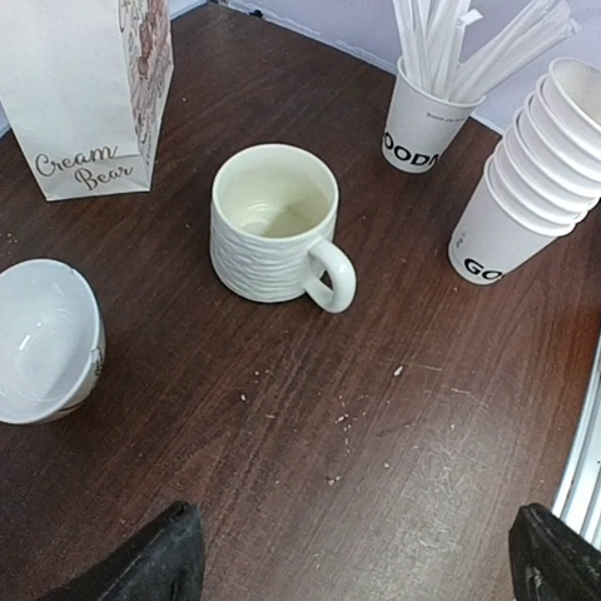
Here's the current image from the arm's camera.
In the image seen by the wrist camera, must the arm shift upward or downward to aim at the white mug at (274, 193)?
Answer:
That's a move up.
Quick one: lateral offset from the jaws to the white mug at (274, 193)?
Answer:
I'd say 7.3 cm left.
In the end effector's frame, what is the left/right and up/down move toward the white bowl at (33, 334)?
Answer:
It's 25.3 cm left and 3.7 cm down.
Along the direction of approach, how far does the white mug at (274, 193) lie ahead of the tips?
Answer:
Approximately 29.6 cm.
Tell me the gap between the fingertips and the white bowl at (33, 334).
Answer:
30.5 cm, roughly.
